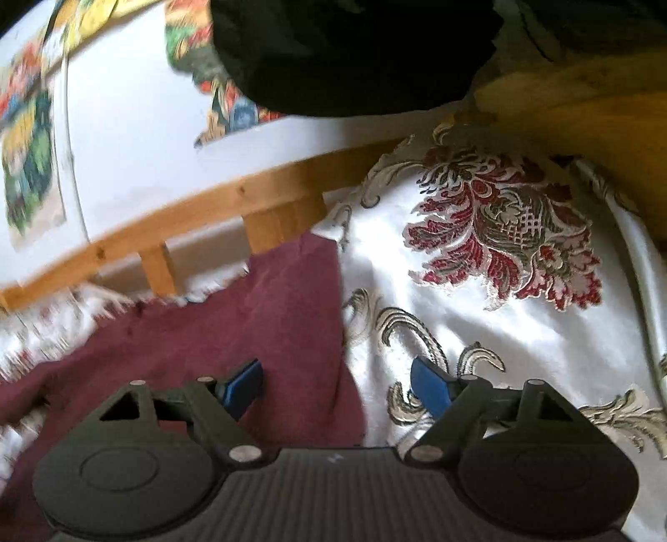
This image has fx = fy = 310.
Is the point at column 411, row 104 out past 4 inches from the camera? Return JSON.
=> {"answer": true}
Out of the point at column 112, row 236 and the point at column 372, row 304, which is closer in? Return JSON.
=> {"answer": "point at column 372, row 304"}
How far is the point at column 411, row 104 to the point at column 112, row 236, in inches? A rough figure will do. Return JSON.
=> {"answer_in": 19}
